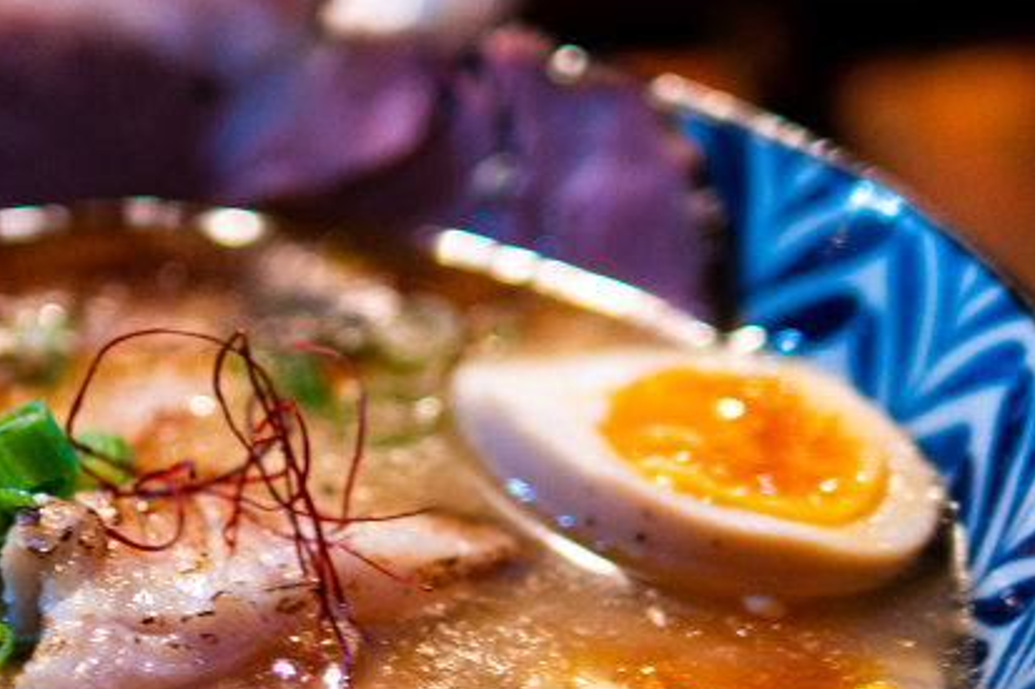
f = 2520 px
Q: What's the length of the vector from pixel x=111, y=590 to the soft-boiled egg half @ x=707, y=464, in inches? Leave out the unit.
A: 2.8
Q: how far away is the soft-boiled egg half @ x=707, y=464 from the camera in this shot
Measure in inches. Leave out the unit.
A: 11.3
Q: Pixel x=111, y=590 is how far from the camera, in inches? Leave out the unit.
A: 10.3
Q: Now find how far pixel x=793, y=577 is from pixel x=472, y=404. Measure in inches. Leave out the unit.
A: 1.9
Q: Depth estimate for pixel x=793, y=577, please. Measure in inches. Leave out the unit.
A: 10.9
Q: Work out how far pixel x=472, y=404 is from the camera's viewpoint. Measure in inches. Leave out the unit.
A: 12.1
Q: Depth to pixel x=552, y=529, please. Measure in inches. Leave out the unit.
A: 11.5
